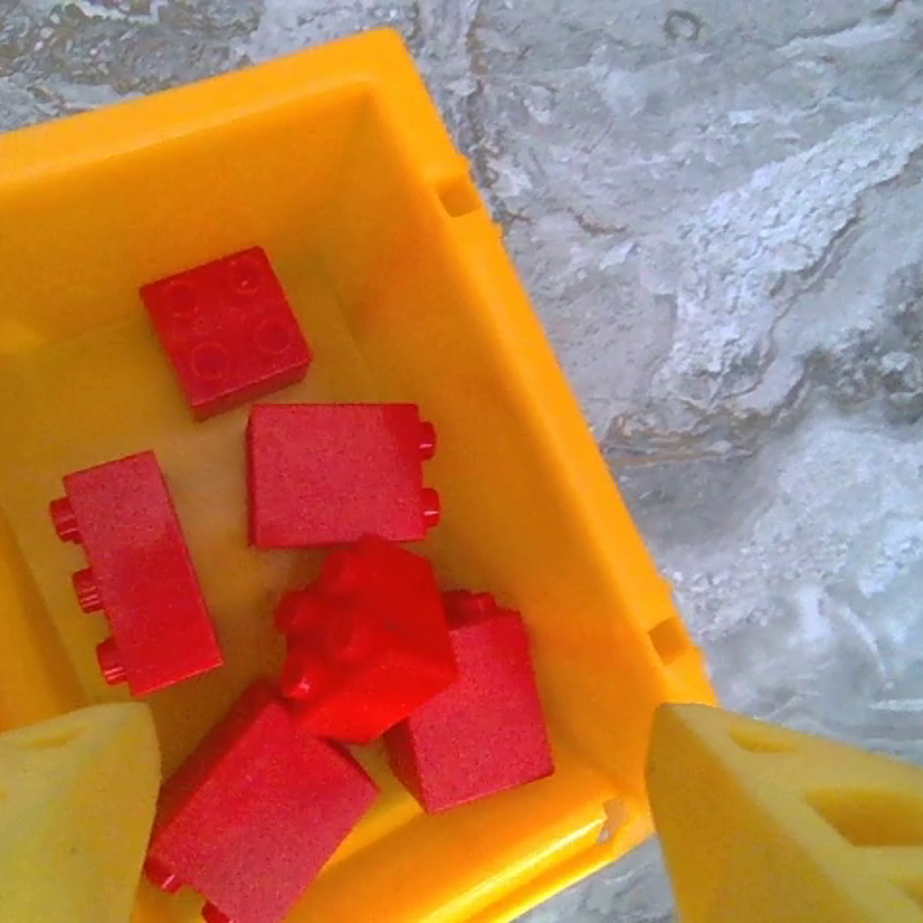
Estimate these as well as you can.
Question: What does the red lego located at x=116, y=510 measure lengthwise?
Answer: 0.047 meters

